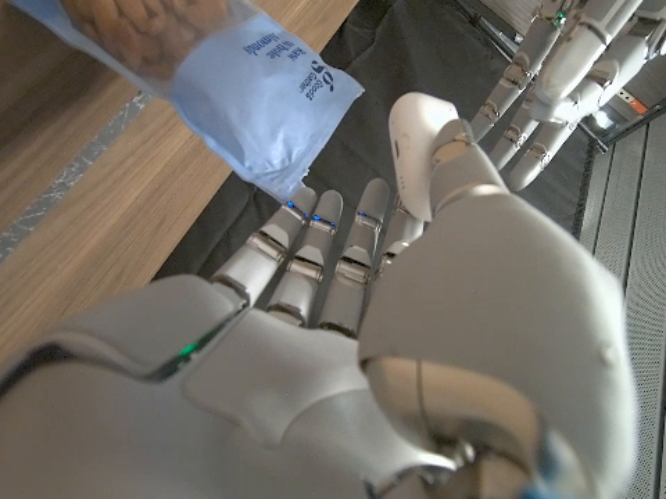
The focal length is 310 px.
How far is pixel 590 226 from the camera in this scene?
5.963ft

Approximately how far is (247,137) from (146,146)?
0.21 m

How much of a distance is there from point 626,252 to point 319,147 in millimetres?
2031

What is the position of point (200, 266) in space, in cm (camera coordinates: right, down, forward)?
(-21.7, 2.7, 53.2)

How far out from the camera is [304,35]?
1.879 feet

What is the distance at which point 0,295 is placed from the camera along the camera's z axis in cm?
27.9

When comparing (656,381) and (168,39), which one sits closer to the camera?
(168,39)

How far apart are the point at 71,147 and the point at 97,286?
18.3cm

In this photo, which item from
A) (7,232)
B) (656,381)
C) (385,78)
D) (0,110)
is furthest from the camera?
(656,381)

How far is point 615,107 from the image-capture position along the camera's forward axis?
1876mm

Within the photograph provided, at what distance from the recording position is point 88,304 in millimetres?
391

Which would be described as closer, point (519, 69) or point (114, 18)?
point (114, 18)

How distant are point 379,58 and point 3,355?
823mm

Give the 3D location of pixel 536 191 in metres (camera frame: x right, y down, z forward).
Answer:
(0.584, -0.153, 0.839)

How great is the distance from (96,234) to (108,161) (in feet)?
0.27

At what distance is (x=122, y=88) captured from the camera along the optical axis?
283 mm

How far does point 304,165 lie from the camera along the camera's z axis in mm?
211

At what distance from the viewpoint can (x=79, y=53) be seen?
0.24m

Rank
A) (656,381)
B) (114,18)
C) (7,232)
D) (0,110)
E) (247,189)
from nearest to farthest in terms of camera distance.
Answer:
(114,18)
(0,110)
(7,232)
(247,189)
(656,381)

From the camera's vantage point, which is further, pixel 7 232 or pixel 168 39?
pixel 7 232

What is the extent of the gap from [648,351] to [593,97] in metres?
1.65

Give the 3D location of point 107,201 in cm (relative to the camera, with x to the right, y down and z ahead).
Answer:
(-22.5, -4.4, 33.4)

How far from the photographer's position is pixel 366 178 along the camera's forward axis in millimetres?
677
